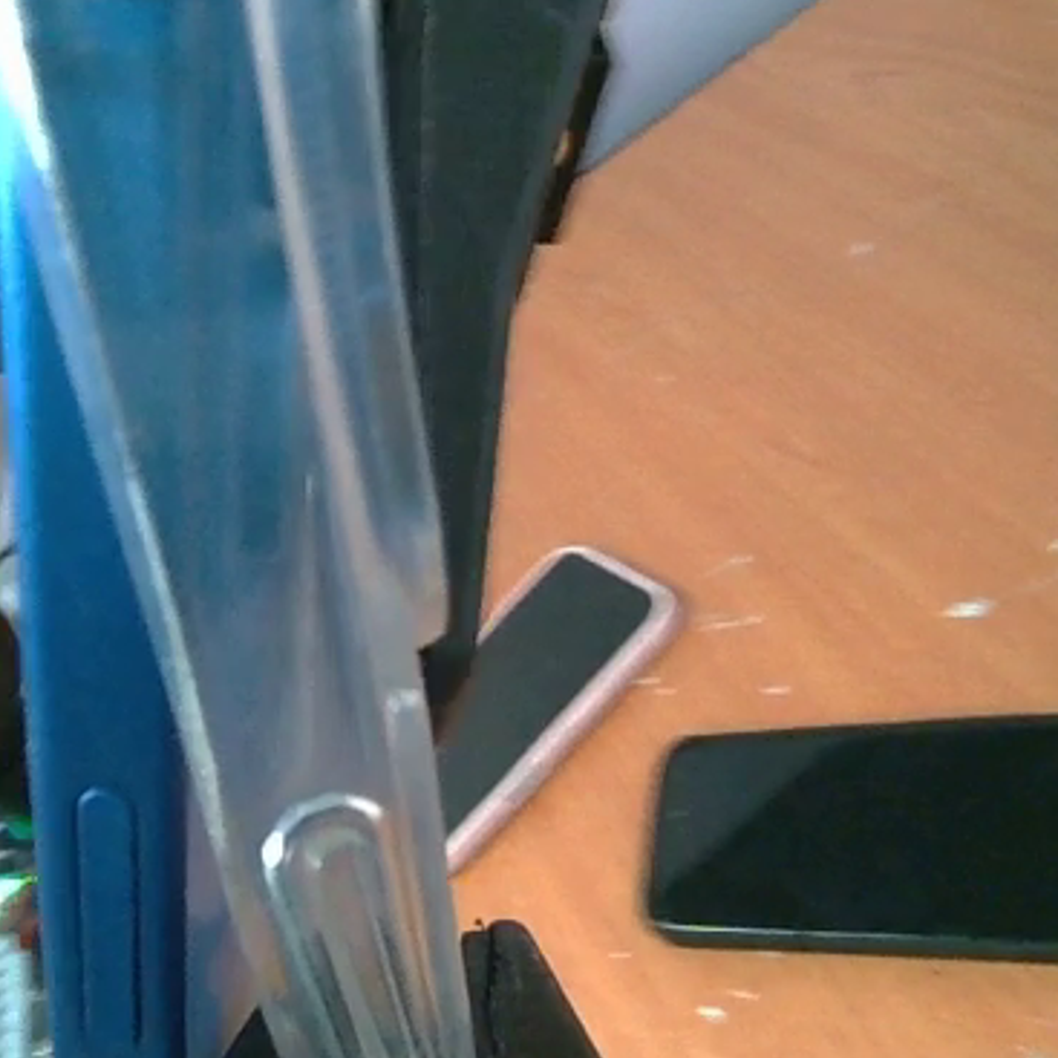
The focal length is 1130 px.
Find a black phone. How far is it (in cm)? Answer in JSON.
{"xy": [898, 834], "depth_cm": 35.3}
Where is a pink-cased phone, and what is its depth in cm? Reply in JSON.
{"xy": [546, 687], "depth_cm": 46.2}
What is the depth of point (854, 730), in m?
0.382
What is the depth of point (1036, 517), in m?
0.400
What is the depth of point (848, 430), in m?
0.471
